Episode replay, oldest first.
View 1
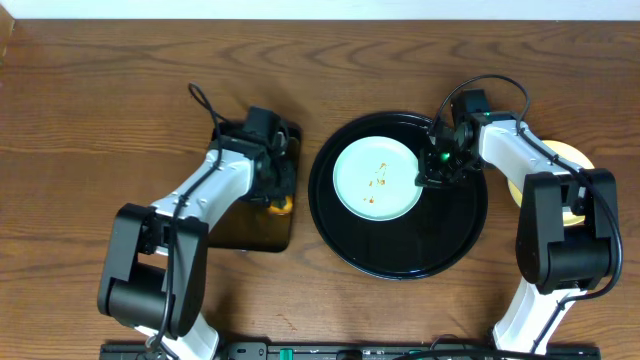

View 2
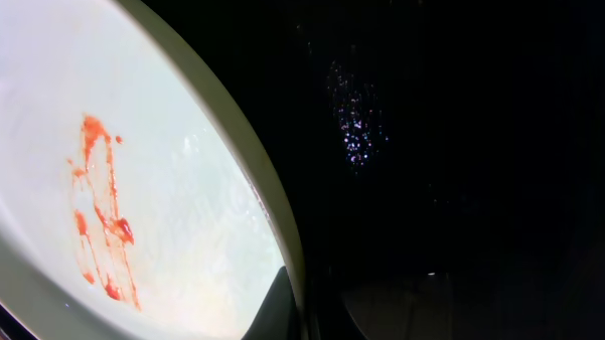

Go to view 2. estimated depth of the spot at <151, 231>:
124 mm
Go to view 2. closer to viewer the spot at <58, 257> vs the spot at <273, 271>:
the spot at <273, 271>
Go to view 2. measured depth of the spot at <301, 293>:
85 mm
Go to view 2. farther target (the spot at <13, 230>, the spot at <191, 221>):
the spot at <13, 230>
